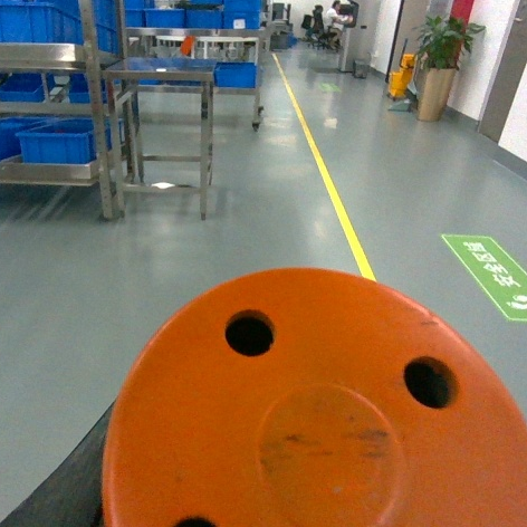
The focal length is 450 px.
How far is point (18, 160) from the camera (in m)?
2.35
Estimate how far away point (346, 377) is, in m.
0.08
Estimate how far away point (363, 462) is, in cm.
6.9
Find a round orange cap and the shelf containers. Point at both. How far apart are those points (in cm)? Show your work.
Round orange cap: pixel (332, 415), depth ~ 7.4 cm
Shelf containers: pixel (58, 142), depth ~ 220.0 cm
Difference across the image ~ 99.1 cm
Depth difference = 220.0 - 7.4 = 212.6 cm
Total distance = sqrt(difference across the image**2 + depth difference**2) = sqrt(99.1**2 + 212.6**2) = 234.6 cm
